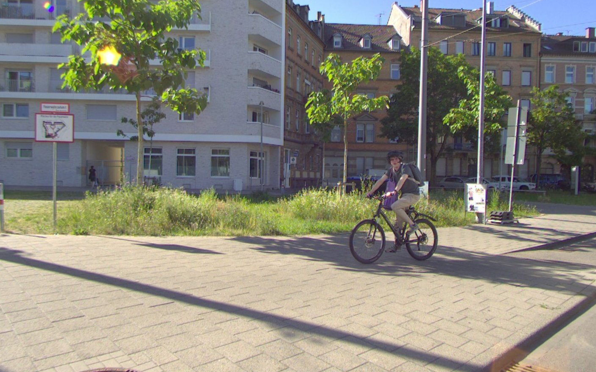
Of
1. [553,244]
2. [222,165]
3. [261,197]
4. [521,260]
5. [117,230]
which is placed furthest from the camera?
[222,165]

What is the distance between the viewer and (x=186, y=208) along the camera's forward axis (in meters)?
9.75

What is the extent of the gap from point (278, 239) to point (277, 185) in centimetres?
2900

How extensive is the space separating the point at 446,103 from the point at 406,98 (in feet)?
9.59

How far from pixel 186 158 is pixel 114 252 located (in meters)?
32.7

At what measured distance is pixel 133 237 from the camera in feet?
26.1

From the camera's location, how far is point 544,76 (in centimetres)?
5309

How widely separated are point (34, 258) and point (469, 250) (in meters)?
7.77

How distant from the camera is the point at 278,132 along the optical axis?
36623mm

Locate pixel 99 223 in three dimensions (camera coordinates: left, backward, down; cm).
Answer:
(424, -868, 77)

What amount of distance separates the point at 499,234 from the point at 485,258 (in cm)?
384

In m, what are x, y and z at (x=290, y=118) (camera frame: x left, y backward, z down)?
(0.82, -40.04, -6.20)

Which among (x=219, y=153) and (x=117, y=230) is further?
(x=219, y=153)

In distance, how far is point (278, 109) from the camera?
36.7 meters

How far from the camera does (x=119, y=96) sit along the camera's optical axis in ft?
105

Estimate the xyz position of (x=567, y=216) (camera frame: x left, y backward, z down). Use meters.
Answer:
(-10.49, -17.37, 1.15)

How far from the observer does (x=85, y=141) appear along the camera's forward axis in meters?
33.8

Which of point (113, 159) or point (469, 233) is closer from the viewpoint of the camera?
point (469, 233)

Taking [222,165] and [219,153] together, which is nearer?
[219,153]

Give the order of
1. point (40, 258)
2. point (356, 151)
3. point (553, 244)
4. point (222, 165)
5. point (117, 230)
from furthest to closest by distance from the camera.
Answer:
point (356, 151), point (222, 165), point (553, 244), point (117, 230), point (40, 258)

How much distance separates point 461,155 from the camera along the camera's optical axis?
52.1 m

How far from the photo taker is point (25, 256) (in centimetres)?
593

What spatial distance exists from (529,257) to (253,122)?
27485 millimetres
